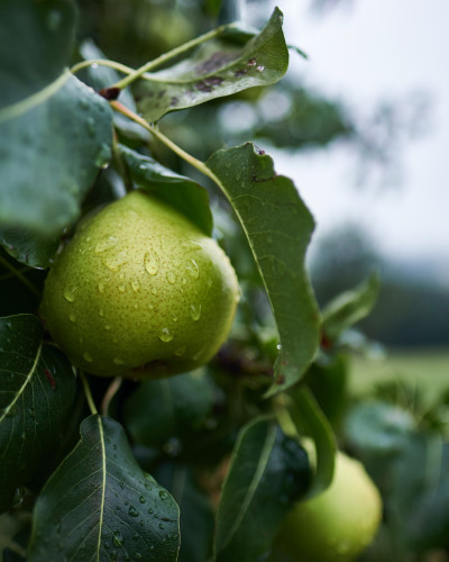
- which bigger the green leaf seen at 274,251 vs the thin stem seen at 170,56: the green leaf
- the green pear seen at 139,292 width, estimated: 0.06 m
